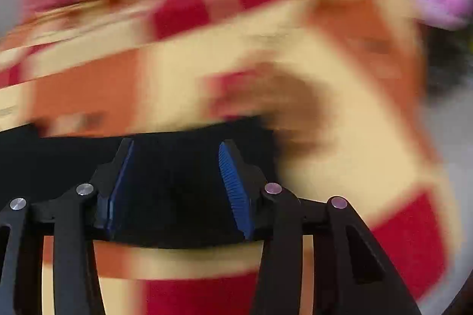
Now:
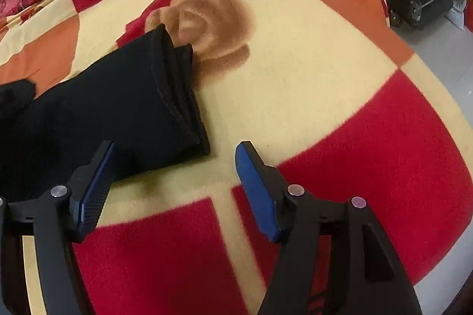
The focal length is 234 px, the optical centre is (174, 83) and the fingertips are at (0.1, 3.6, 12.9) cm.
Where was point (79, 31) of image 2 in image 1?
[144, 68]
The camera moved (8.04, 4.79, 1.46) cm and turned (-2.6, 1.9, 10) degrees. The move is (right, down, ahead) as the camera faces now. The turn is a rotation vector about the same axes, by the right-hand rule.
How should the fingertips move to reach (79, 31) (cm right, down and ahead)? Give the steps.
In image 1: (144, 68)
Lens distortion: too large to triangulate
Depth by eye ≈ 31.7 cm
Right of the camera ≈ -14.0 cm
Down from the camera ≈ -7.6 cm
From the fingertips = (right, down, depth) - fingertips = (-14.0, -7.6, 31.7) - (0.1, 3.6, 12.9) = (-14.1, -11.2, 18.8) cm
Between the fingers? no
